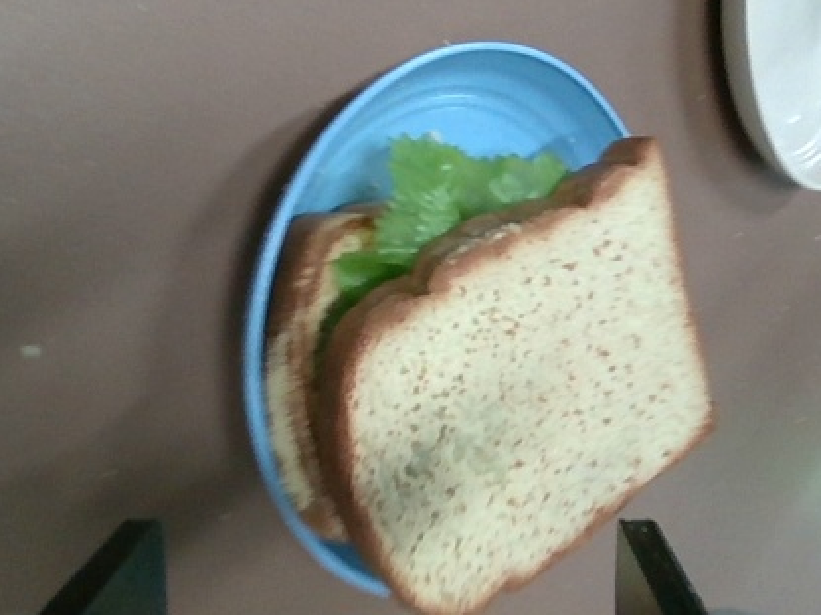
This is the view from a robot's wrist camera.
Still short of the slice at (511, 384) after the jaws advance 3 centimeters straight ahead? Write 1 for yes and 0 for no.
1

Still short of the blue plate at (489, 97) after the jaws advance 7 centimeters straight ahead? Write 1 for yes and 0 for no.
1

I want to point straight at the blue plate. In my camera view, up or down?
Up

Up-down offset from the TCP line to the slice at (511, 384), per the wrist camera?
1.4 centimeters up

left or right of the gripper, the blue plate?
Right

